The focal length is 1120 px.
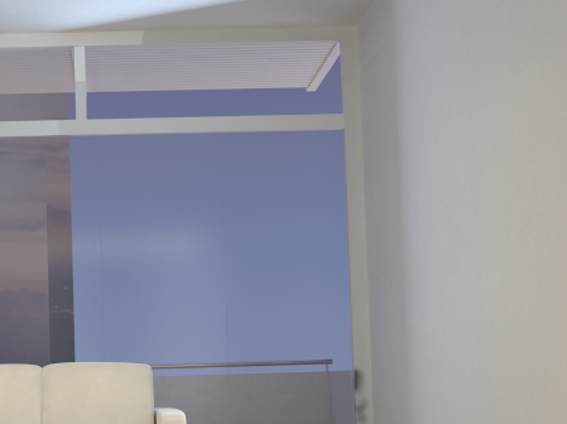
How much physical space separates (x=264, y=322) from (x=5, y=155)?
249cm

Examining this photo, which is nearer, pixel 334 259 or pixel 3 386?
pixel 3 386

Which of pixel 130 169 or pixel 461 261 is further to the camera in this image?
pixel 130 169

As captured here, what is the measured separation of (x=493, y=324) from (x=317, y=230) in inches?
126

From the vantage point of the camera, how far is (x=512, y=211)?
19.3 feet

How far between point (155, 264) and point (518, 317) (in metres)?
3.87

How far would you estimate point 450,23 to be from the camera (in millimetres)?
6935

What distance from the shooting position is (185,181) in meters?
9.12

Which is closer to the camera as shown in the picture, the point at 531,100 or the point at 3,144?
the point at 531,100

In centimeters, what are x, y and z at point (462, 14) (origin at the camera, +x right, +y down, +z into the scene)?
(101, -112, 670)

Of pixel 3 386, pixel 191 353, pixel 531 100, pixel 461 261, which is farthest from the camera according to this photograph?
pixel 191 353

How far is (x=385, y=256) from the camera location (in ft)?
28.0

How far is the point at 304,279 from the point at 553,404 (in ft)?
13.0

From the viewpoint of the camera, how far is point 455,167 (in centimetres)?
684

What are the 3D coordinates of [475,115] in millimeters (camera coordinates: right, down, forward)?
(1053, -526, 6472)

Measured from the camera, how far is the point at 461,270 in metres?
6.72

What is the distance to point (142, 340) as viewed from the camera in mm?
8878

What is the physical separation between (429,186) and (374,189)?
1.55 m

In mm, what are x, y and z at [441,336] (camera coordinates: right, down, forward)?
(981, 782, 7124)

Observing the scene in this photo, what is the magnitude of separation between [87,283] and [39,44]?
198 centimetres

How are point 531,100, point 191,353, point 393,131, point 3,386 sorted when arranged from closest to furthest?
1. point 531,100
2. point 3,386
3. point 393,131
4. point 191,353

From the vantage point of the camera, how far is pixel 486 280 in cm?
628

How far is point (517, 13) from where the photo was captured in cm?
583
